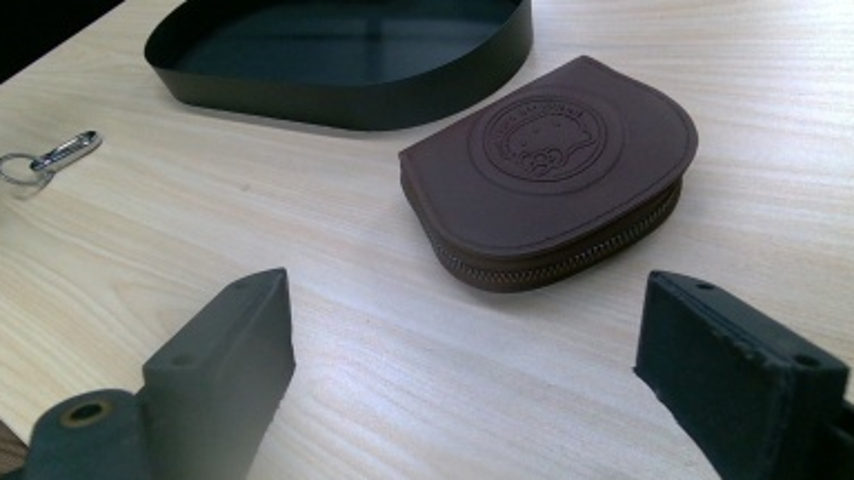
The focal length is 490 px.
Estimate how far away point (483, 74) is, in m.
0.25
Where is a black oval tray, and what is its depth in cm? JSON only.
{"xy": [345, 63], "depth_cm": 32.3}
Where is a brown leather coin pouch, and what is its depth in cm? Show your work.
Position in the image: (541, 183)
Endpoints: (430, 239), (683, 113)
Span in pixels = √((683 − 430)² + (239 − 113)²) = 283 px
Real span ≈ 10.7 cm
Depth = focal length × real span / span in pixels = 490 × 10.7 / 283 = 18.5 cm
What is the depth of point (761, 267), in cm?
16.7
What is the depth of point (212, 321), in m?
0.08
